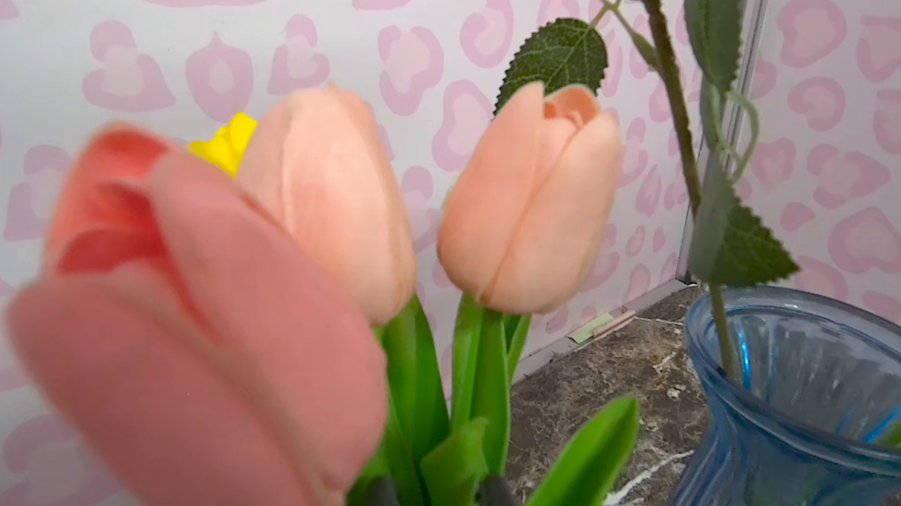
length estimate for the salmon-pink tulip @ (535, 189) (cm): 4
